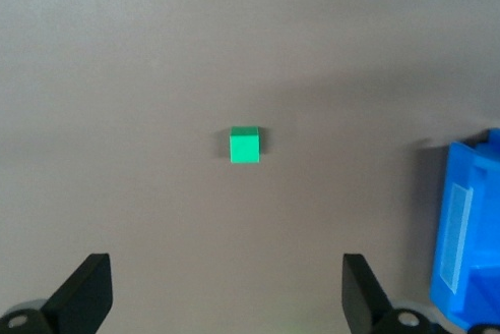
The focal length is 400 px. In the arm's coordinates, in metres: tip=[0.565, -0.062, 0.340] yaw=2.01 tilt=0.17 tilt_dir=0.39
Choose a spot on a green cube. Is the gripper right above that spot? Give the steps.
Green cube: pixel (245, 136)
Spot straight below the gripper: (245, 110)
Gap right in the picture ≈ 0.000 m
Gap up in the picture ≈ -0.029 m
Picture right, in the arm's axes = (cos(yaw), sin(yaw)) = (cos(2.01), sin(2.01)) = (-0.425, 0.905)
Picture up, in the arm's axes = (-sin(yaw), cos(yaw)) = (-0.905, -0.425)
Move = gap right × picture right + gap up × picture up = 0.000 × (-0.425, 0.905) + (-0.029) × (-0.905, -0.425) = (0.026, 0.012) m
Goal = tip + move = (0.565, -0.062) + (0.026, 0.012) = (0.591, -0.050) m
Length of the move = √(0.026² + 0.012²) = 0.029 m
Lined up (within 0.02 m)? 0.029 ≥ 0.02, so no
